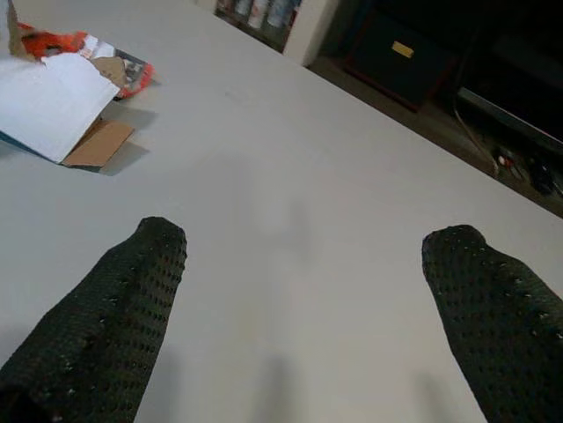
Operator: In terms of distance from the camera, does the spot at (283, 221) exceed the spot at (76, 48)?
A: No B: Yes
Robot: A: No
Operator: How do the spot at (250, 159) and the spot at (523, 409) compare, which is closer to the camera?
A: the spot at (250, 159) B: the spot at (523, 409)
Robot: B: the spot at (523, 409)
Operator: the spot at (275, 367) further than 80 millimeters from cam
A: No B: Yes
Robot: B: Yes
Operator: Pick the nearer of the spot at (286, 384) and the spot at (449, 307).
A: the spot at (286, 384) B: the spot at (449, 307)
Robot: B: the spot at (449, 307)
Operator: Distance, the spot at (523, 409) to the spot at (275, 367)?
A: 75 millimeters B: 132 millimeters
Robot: B: 132 millimeters
